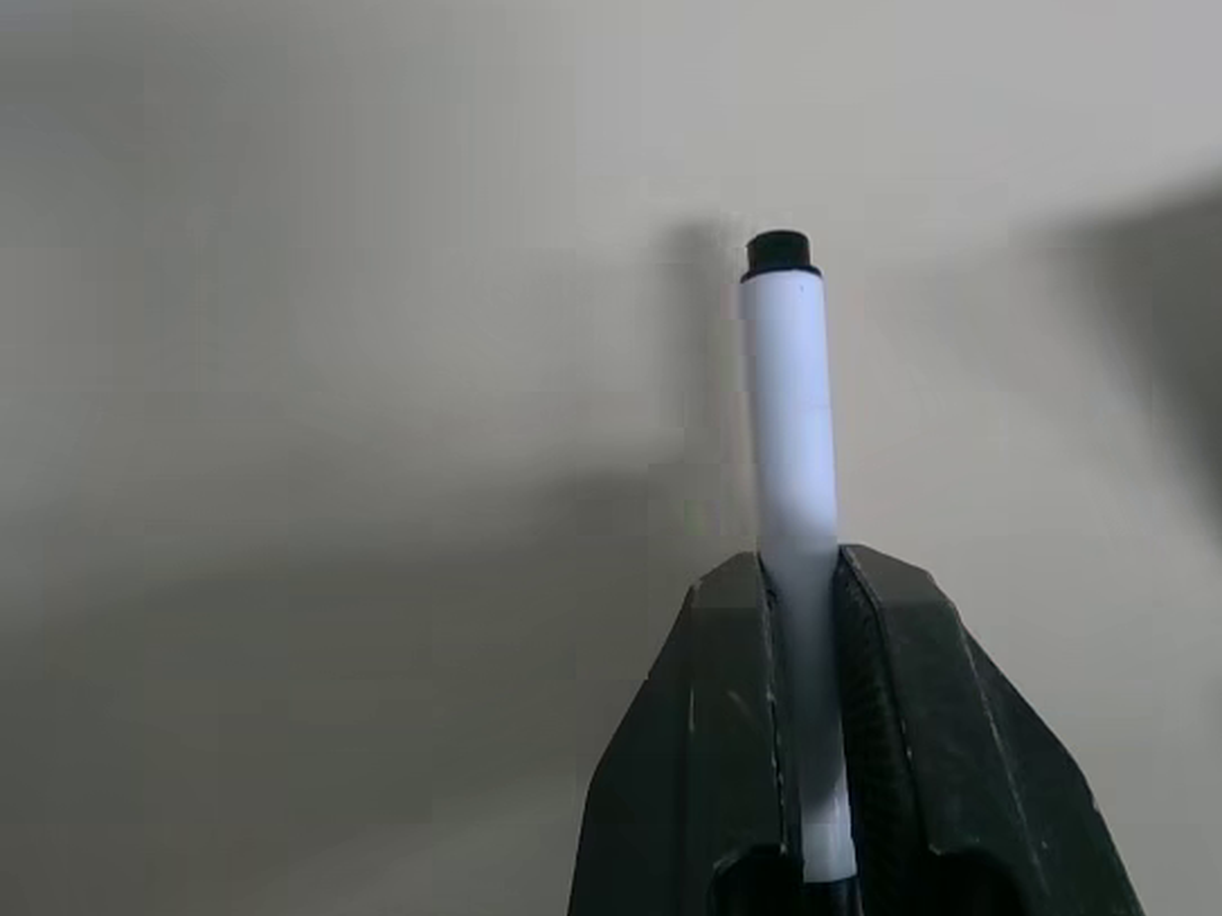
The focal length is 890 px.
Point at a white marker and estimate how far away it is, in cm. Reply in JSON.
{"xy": [782, 291], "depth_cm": 9.6}
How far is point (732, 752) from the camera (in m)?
0.065
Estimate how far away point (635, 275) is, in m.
0.119
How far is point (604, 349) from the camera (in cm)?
11.6
